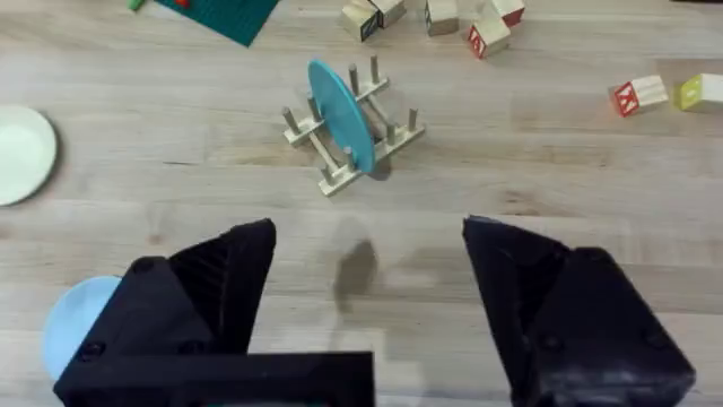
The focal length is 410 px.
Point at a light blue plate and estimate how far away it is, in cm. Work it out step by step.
Position in the image: (79, 306)
Edge pixels: (43, 362), (98, 277)
Size in pixels = √((98 - 43)² + (362 - 277)²) = 101 px
Real size ≈ 9.7 cm
Depth = focal length · real size / size in pixels = 410 · 9.7 / 101 = 39.4 cm
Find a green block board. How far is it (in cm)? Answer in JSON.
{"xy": [234, 17], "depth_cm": 48.7}
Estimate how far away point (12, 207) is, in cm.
45.2
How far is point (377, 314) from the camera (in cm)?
41.5
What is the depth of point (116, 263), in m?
0.435
